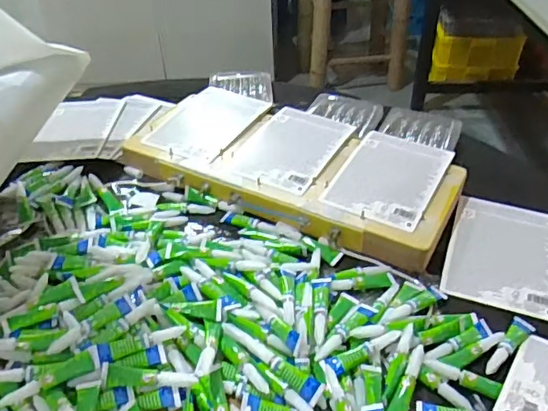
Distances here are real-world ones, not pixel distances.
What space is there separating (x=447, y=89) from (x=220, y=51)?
1098 mm

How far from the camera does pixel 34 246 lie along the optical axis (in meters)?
0.601

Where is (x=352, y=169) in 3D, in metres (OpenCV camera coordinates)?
(0.097, -0.045, 0.655)

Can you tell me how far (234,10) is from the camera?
2.370 m

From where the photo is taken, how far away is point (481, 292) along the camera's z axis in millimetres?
552

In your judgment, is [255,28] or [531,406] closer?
[531,406]

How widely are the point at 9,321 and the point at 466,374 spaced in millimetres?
414

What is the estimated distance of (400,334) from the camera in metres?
0.494

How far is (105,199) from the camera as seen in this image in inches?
26.58

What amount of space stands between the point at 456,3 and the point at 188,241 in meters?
2.088

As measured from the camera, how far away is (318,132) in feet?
2.359

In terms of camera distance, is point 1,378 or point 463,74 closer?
point 1,378

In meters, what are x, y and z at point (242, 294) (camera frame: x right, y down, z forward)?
(-0.031, 0.089, 0.530)

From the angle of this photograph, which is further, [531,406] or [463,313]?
[463,313]

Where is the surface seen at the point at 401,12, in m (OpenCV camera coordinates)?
(0.561, -0.849, 2.349)

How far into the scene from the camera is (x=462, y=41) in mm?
2405

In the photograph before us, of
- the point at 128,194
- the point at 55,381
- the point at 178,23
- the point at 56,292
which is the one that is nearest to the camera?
the point at 55,381

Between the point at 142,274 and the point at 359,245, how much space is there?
0.778ft

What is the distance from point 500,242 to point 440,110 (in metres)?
2.199

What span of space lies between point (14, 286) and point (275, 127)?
1.241ft

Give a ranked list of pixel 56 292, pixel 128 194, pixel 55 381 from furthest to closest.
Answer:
pixel 128 194
pixel 56 292
pixel 55 381

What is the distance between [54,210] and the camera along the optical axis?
65.4cm

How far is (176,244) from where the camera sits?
0.584 meters
